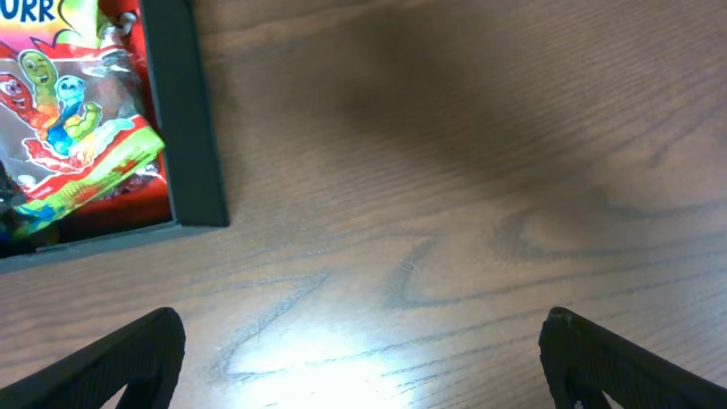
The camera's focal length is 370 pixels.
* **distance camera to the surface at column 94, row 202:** 26 cm
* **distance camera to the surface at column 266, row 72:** 29 cm
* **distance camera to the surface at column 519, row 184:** 28 cm
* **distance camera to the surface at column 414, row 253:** 28 cm
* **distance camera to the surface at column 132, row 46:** 23 cm
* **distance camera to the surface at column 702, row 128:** 29 cm
